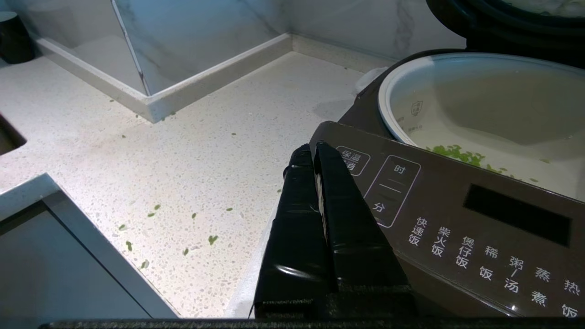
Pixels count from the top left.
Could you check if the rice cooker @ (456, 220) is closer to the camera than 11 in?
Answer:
Yes.
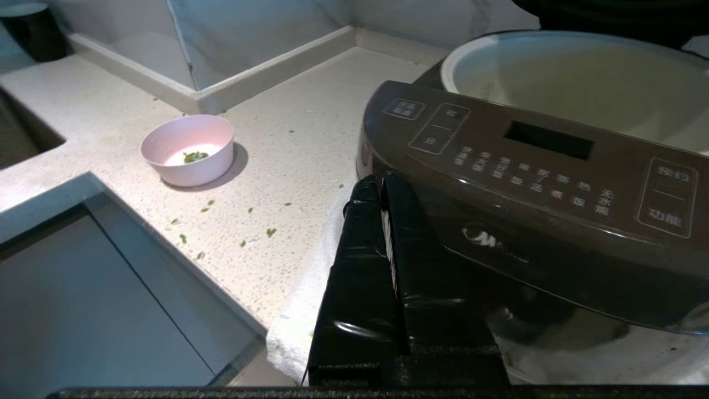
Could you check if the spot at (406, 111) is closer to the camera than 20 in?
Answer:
Yes.
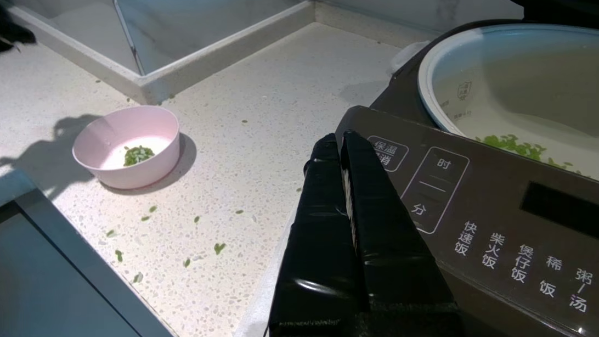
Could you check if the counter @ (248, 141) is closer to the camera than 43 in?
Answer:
Yes.
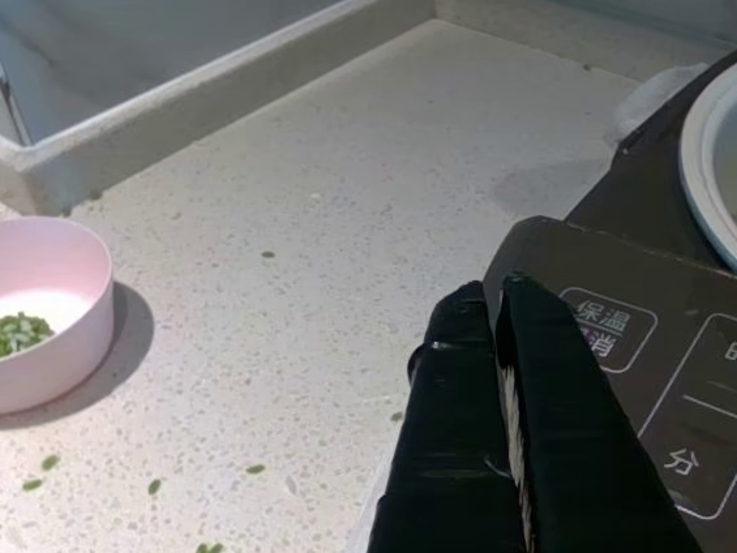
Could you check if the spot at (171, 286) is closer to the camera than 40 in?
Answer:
Yes.
